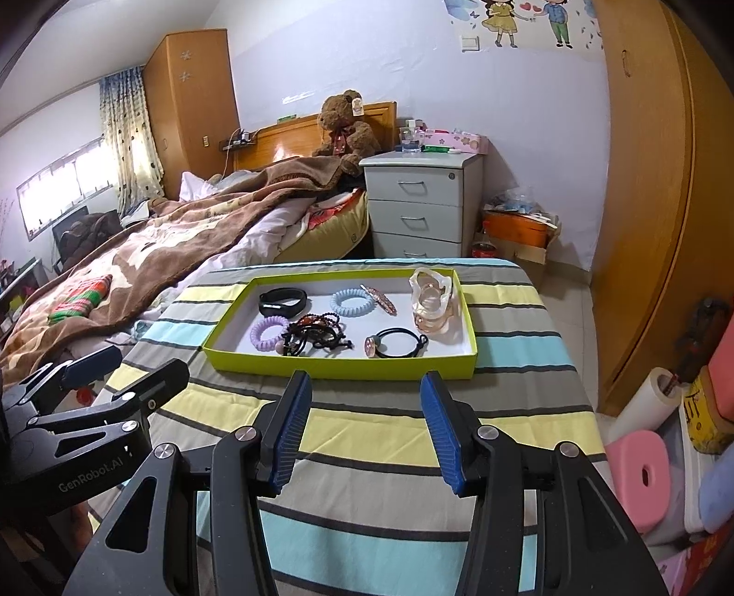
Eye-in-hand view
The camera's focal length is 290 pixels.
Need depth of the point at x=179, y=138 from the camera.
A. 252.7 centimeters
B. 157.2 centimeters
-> B
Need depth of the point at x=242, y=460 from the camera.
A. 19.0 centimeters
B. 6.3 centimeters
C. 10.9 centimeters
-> B
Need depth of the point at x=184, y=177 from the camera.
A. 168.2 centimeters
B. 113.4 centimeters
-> A
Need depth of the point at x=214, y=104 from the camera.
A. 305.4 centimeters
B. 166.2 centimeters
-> B
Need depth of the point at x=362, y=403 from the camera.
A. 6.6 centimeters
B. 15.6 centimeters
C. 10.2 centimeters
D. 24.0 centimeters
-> D
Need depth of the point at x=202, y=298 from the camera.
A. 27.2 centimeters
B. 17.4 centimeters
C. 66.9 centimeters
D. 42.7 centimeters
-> D
